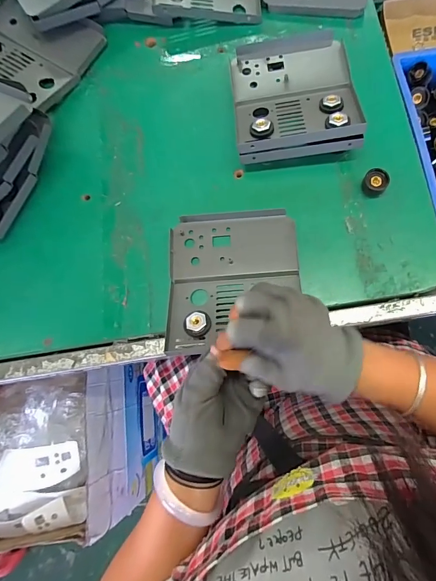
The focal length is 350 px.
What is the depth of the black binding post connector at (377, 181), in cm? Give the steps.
Endpoints: (375, 168), (375, 197)
Actual span ≈ 3.8 cm
Span in the image = 197 − 168 = 29 px
Depth = focal length × actual span ÷ span in the image = 350 × 3.8 ÷ 29 = 45.9 cm
